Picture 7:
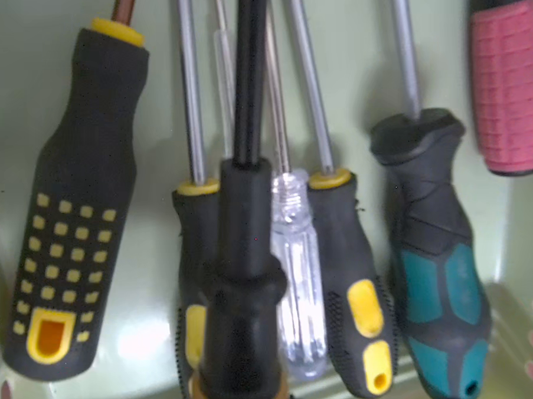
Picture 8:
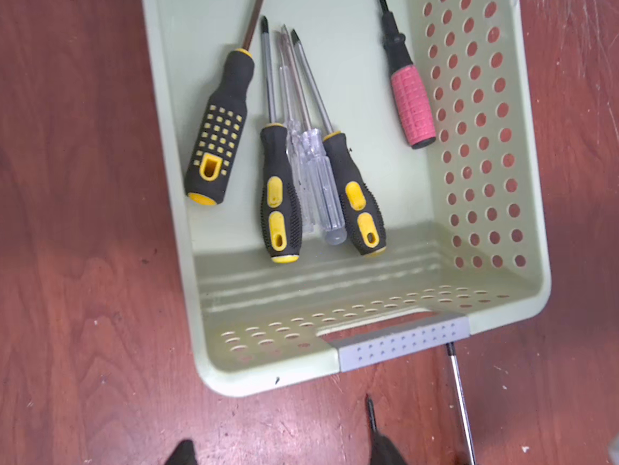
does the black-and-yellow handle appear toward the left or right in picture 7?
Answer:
right
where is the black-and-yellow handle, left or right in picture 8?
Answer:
left
